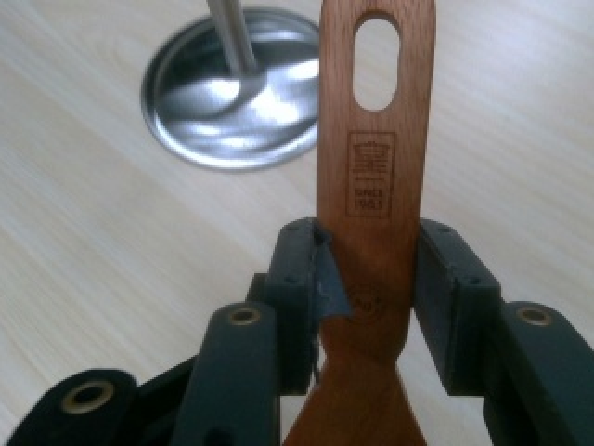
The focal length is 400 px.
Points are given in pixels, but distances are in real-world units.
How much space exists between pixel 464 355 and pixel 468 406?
151 mm

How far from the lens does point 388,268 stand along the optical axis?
0.310 feet

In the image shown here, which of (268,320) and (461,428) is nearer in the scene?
(268,320)

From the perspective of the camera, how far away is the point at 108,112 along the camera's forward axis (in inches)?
11.29

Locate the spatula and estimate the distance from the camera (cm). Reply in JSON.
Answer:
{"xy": [370, 223], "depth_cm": 9.3}

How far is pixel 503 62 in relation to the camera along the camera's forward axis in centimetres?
27.5

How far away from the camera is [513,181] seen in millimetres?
241

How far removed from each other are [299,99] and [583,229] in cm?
19.3

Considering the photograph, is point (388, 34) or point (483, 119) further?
point (388, 34)

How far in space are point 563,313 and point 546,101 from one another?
0.143 metres

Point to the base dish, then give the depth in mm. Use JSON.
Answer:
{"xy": [236, 88], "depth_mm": 275}

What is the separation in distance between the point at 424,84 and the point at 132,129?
0.239m

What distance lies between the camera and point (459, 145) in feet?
0.832

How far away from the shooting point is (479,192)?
0.789ft

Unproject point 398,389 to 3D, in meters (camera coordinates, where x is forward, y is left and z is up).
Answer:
(0.095, -0.024, -0.040)

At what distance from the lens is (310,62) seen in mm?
278

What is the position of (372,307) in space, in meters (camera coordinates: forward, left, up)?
(0.096, -0.018, -0.020)

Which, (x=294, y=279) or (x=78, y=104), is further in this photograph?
(x=78, y=104)

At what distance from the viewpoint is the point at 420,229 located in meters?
0.095
